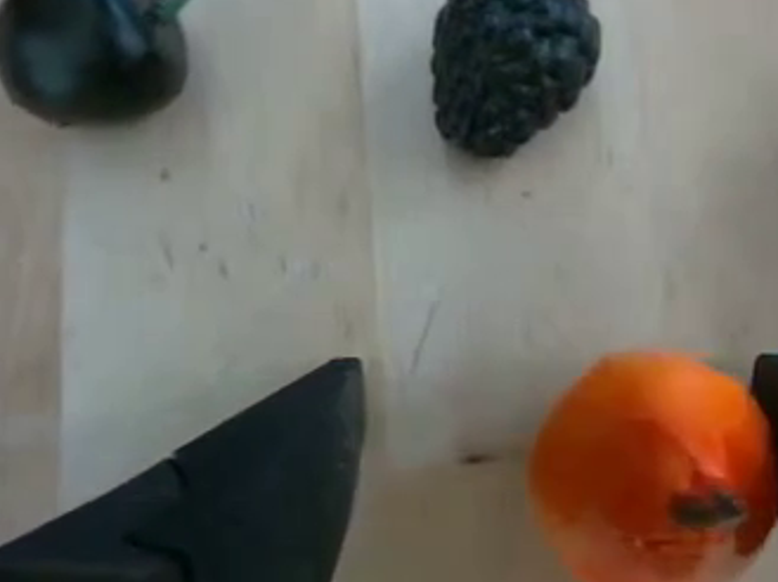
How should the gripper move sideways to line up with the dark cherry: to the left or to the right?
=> left
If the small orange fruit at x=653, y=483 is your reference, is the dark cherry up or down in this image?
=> up
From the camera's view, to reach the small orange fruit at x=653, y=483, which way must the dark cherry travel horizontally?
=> right
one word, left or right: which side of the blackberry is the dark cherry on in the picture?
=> left
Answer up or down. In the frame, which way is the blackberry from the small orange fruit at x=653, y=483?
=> up
